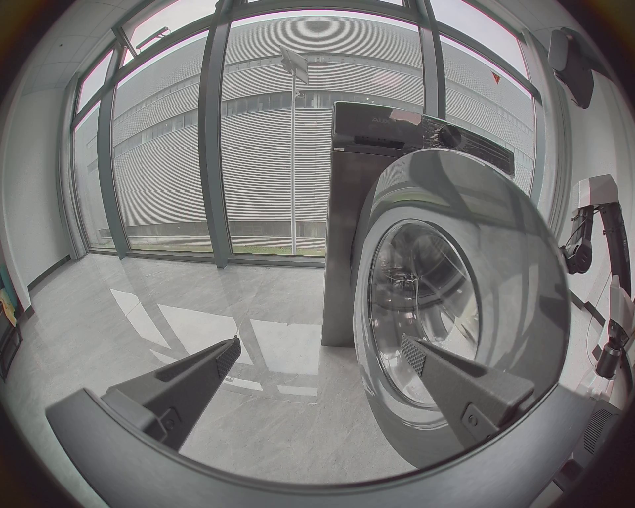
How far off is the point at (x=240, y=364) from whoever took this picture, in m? 0.581 m
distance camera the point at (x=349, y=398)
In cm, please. 48.1 cm
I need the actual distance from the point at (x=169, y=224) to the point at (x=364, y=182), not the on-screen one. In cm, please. 165.7 cm
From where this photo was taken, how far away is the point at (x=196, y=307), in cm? 83.9 cm
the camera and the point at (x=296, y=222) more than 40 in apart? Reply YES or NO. YES
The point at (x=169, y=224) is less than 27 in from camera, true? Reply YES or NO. NO
